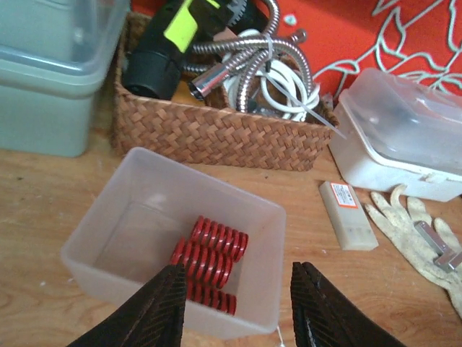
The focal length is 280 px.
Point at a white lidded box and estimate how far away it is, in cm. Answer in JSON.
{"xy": [404, 136], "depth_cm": 36.9}
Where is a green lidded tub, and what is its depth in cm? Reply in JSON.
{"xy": [43, 94], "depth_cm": 20.9}
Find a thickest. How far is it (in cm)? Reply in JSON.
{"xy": [202, 262], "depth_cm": 23.8}
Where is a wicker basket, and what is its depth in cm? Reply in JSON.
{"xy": [216, 133], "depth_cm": 30.4}
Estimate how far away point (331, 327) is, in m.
0.055
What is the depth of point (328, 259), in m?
0.332
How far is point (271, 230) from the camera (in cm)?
25.3
